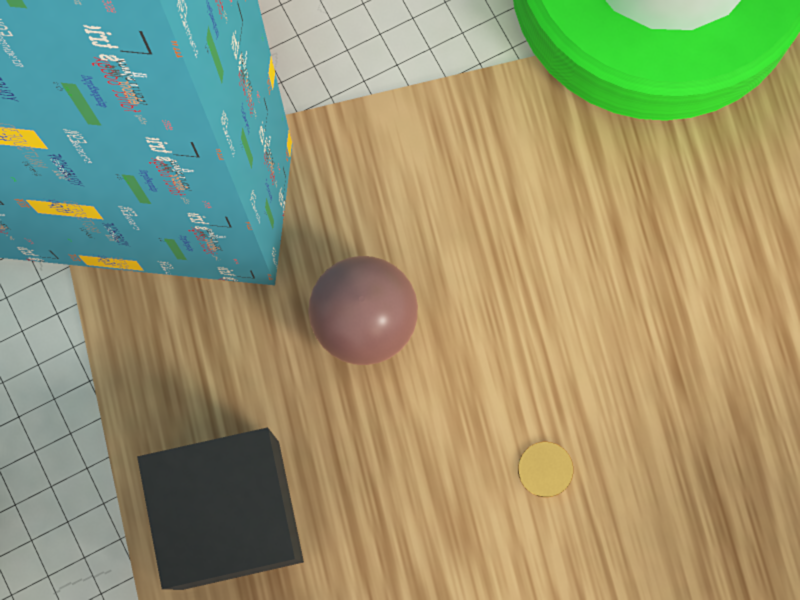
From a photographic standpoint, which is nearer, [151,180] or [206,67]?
[206,67]

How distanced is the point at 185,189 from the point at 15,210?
78 mm

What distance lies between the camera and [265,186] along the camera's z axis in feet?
1.564

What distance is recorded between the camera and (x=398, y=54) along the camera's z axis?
1.827 feet

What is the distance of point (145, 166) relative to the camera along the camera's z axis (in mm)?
396

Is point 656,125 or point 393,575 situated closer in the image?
point 393,575

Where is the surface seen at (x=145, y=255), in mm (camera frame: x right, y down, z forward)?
(-91, -16, 508)

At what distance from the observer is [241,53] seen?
1.293ft

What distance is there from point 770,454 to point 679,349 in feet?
0.167

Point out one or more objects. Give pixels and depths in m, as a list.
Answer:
- block (219, 510): 0.474 m

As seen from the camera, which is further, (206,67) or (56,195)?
(56,195)

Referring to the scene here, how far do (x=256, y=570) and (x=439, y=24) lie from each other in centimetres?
22.4

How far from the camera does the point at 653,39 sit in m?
0.520

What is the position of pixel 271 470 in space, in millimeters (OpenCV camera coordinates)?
(-43, 58, 477)

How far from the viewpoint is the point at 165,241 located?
48.3 centimetres

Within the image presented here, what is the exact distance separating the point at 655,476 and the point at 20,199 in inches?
9.72

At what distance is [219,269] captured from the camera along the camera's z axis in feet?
1.700

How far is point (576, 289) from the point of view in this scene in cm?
53.6
